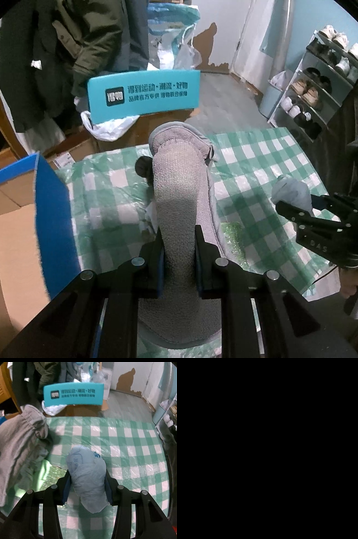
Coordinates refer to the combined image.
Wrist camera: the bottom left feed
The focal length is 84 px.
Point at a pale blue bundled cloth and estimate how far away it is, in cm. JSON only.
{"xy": [87, 471], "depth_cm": 9.0}
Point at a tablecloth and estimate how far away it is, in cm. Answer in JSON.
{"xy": [125, 443], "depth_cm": 25.9}
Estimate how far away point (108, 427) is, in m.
0.28
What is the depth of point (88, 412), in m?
0.52
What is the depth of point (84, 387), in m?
0.36
